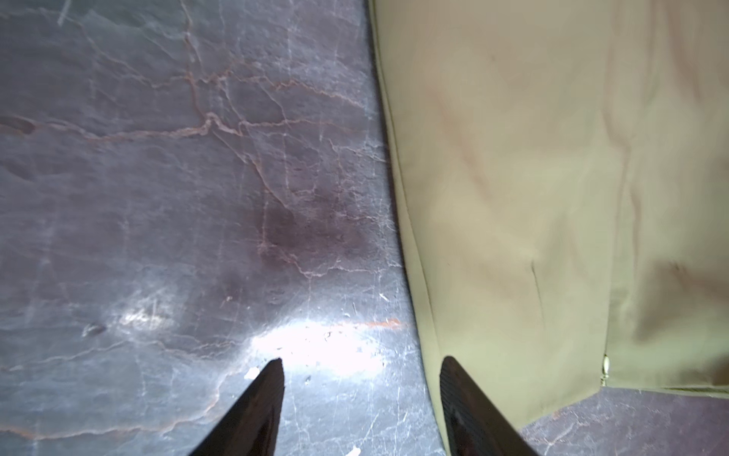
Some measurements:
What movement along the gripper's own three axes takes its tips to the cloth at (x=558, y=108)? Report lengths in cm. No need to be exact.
right 13, up 8, forward 11
